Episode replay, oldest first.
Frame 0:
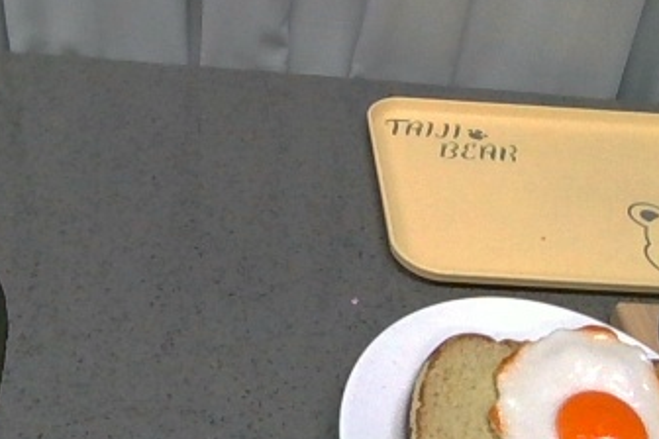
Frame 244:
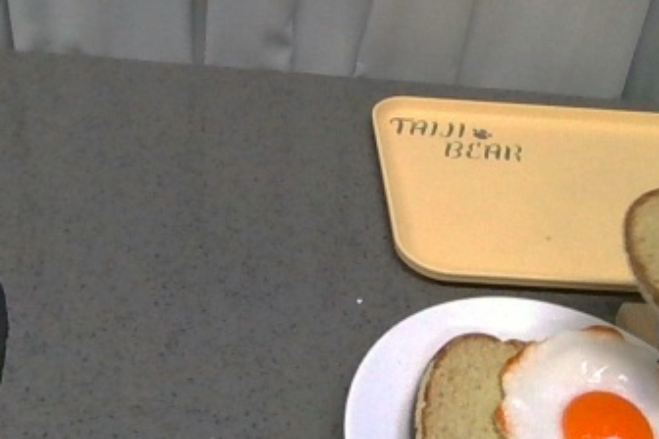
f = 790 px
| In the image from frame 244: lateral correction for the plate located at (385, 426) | Right. |
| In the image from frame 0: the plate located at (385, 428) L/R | Right. |
